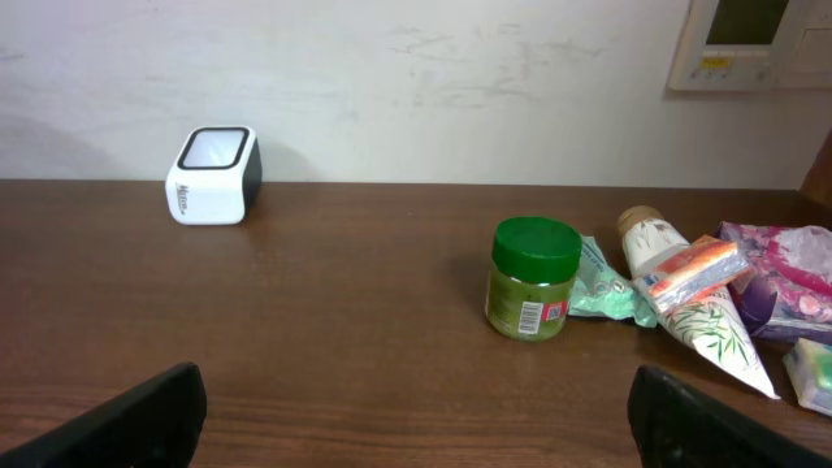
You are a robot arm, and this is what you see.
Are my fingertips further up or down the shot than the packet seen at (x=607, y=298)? Down
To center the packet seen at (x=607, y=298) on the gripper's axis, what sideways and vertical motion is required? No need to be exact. 16 centimetres to the right, 12 centimetres down
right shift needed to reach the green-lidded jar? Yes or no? Yes
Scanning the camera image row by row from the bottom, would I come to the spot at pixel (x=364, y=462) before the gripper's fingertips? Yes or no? Yes
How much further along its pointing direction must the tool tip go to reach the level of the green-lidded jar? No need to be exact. Roughly 20 centimetres
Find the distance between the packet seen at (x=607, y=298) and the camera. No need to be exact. Roughly 35 centimetres
